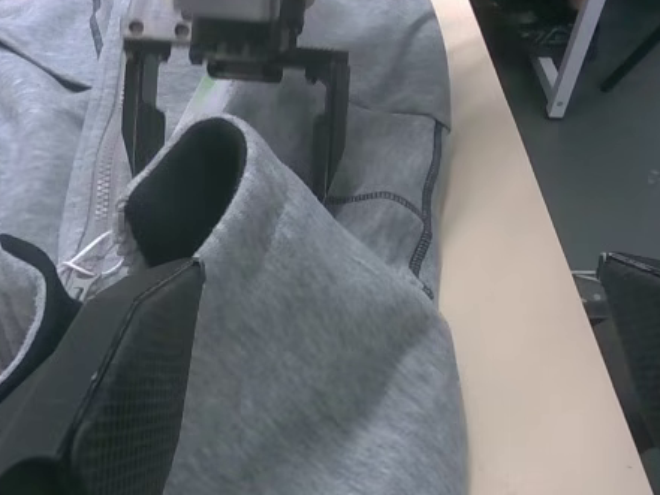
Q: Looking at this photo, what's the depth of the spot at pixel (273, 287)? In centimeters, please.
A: 14.9 cm
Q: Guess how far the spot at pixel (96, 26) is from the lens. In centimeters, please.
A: 38.9 cm
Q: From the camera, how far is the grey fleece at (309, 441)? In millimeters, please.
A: 169 mm
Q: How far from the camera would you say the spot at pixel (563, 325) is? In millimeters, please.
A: 254 mm
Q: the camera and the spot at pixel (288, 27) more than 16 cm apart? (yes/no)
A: yes
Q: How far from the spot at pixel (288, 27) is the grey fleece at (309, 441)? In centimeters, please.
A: 15.1 cm
